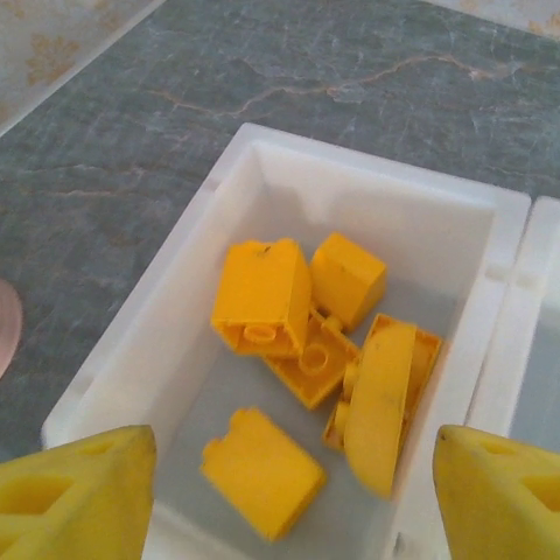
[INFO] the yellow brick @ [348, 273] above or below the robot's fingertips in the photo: above
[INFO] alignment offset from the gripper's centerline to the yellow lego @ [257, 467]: left by 1 centimetre / down by 7 centimetres
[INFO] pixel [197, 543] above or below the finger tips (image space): below
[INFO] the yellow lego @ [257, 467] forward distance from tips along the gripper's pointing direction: 6 centimetres
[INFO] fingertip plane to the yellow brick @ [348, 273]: 12 centimetres
